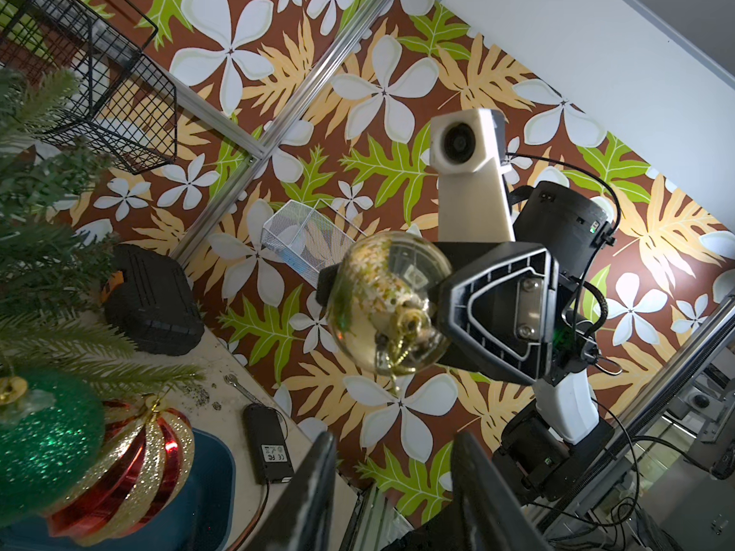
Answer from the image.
<question>right shift needed to reach the glittery green ball?</question>
<answer>No</answer>
<question>The distance from the gripper fingertips to the red-and-gold striped ornament is what? Use cm. No need to be exact. Tell me briefly.</question>
<answer>The gap is 18 centimeters.</answer>
<question>Give the vertical distance between the gripper's pointing direction and the glittery green ball in the hand-mounted camera view. Use cm. No need to be exact. Tell me briefly.</question>
<answer>Estimate: 3 centimeters down.</answer>
<question>Moving forward 3 centimeters along where it's aimed, does the hand stay short of the glittery green ball?</question>
<answer>No</answer>
